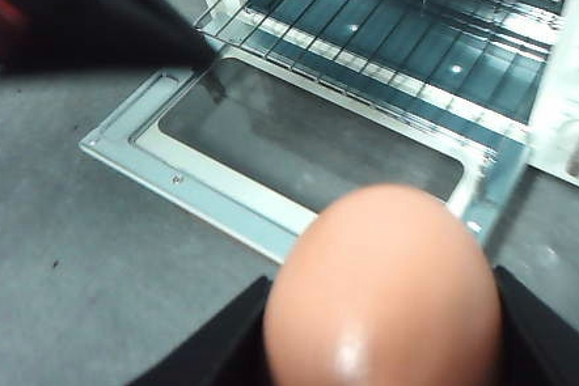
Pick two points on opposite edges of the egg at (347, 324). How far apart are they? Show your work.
Actual size ~ 4.0 cm
Edges: (263, 324), (502, 324)
Apparent size = 502 - 263 = 239 px
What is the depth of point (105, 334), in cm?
39.6
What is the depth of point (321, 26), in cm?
52.4
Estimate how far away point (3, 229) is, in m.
0.44
